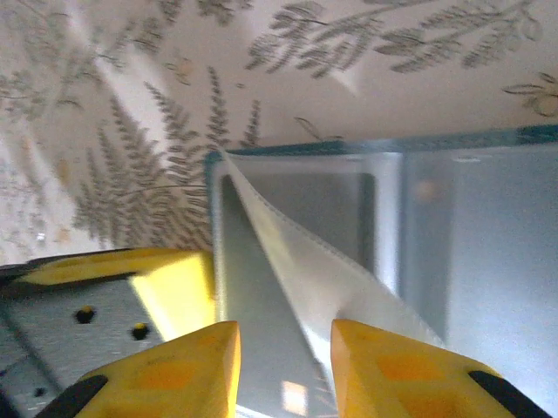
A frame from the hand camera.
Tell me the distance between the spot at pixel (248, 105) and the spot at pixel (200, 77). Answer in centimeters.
Best guess: 2.9 cm.
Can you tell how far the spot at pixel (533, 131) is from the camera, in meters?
Close to 0.080 m.
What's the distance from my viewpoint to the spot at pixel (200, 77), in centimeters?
Roughly 14.0 cm from the viewpoint.
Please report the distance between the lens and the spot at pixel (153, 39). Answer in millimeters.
Maybe 155 mm.
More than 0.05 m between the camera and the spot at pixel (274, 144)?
yep
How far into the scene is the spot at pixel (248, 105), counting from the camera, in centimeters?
About 12.8 cm from the camera.
